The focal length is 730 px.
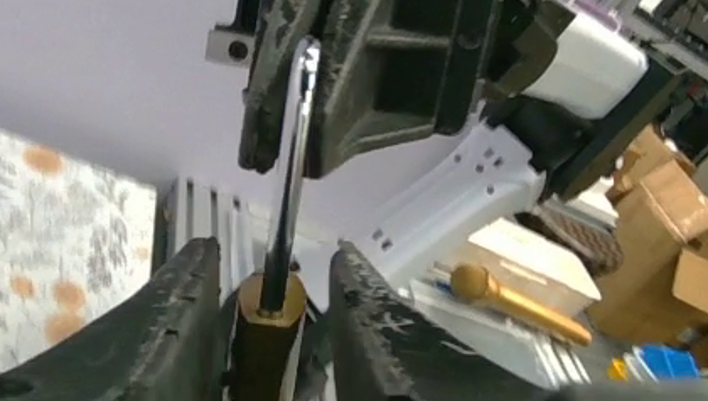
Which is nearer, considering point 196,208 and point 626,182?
point 196,208

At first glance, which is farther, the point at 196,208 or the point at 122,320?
the point at 196,208

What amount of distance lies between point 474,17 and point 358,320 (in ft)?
0.378

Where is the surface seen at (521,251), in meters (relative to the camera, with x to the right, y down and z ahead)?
(0.231, 0.071, 1.047)

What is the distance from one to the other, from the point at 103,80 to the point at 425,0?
0.608 meters

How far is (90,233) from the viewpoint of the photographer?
0.664 m

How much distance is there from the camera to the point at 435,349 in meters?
0.092

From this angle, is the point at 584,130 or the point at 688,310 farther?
the point at 688,310

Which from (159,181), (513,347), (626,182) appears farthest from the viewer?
(626,182)

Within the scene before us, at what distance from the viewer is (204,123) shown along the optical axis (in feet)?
2.563

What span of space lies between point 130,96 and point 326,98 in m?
0.651

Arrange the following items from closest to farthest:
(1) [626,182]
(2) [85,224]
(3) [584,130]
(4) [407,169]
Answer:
(3) [584,130] → (2) [85,224] → (4) [407,169] → (1) [626,182]

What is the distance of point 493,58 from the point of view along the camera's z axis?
31.1 centimetres

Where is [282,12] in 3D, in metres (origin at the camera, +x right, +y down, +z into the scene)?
(-0.014, -0.037, 0.140)

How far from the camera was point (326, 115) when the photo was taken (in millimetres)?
137

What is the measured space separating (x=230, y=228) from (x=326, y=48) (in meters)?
0.674

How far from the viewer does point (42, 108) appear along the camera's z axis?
2.385ft

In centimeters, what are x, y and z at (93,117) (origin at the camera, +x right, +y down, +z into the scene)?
(-27.8, -8.9, 74.5)

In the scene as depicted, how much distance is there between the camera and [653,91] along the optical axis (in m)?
0.503

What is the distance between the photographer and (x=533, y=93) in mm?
451

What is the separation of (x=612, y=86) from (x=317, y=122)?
39.8 cm

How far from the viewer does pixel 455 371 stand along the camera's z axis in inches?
3.29

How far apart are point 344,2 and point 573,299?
3.227ft
